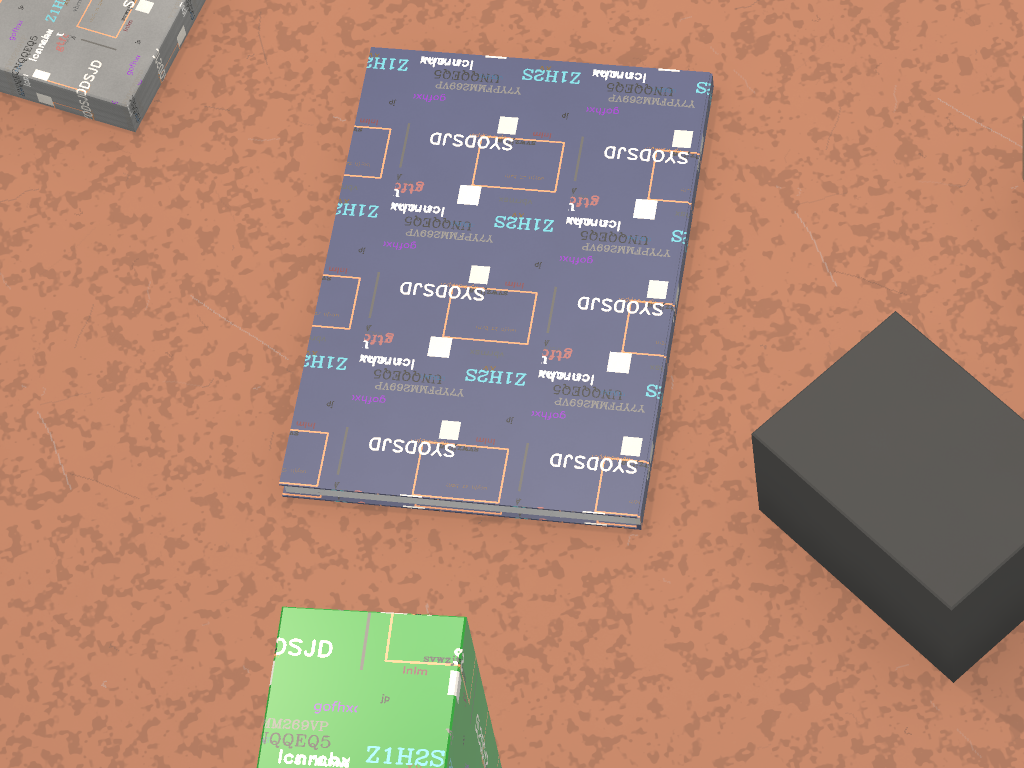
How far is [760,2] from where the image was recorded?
200.5 cm

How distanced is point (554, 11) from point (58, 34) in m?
0.227

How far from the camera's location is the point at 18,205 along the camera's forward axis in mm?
1989

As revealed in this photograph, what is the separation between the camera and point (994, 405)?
180.9cm

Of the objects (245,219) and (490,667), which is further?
(245,219)

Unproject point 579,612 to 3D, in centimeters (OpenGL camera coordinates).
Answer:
(2.8, -9.6, -185.4)

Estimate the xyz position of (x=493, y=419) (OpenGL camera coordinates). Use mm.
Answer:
(-8, -15, -1894)

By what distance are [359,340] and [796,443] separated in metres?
0.219

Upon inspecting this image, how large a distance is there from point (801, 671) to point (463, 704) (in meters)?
0.250

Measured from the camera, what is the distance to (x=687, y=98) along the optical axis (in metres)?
1.969

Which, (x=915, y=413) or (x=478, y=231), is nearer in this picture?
(x=915, y=413)

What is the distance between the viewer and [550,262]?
76.06 inches

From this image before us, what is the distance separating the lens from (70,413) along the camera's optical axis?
193.0 centimetres

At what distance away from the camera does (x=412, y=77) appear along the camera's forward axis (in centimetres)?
199.0

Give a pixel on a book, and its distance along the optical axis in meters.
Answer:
(501, 288), 1.927 meters

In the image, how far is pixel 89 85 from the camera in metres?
1.992

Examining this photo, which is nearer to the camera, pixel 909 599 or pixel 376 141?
pixel 909 599

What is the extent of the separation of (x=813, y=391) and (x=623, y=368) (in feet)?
0.363
